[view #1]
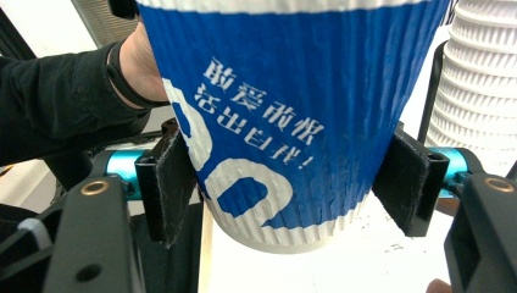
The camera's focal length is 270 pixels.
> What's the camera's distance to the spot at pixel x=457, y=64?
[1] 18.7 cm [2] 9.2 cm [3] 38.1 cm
1
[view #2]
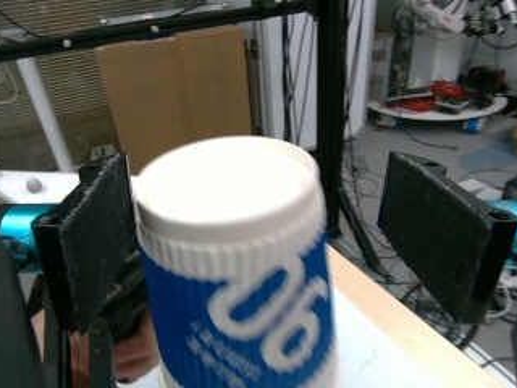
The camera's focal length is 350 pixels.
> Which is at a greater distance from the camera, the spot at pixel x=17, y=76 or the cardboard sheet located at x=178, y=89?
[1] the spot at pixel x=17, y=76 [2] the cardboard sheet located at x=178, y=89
1
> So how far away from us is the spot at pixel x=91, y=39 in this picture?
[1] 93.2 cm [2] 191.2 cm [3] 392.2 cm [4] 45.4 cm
1
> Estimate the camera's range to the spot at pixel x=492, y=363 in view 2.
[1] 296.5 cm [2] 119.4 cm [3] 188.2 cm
2
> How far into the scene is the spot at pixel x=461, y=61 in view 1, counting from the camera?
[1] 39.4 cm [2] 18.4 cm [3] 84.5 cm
2
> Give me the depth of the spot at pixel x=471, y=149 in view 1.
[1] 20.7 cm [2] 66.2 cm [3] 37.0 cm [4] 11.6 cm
1
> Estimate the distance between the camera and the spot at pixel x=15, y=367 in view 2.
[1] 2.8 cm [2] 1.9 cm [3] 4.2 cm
3
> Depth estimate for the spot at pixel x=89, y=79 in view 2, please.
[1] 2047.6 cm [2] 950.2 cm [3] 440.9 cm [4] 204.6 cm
4
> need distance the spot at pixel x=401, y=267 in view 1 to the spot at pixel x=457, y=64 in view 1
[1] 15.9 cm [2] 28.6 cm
1
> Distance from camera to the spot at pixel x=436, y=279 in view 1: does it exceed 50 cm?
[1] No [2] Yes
1
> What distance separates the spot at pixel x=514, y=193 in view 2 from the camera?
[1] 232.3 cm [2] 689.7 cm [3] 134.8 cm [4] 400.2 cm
3
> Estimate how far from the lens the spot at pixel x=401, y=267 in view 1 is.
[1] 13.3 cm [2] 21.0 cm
2
